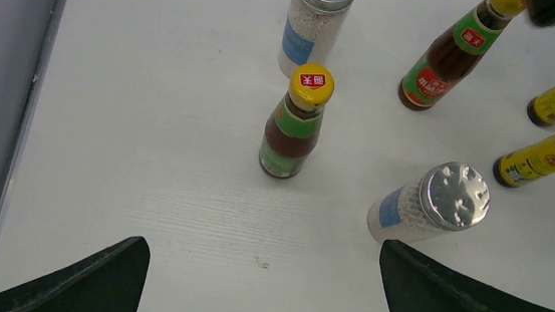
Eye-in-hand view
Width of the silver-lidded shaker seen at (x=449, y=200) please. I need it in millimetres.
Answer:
52 mm
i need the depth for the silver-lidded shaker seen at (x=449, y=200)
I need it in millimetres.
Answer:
318 mm
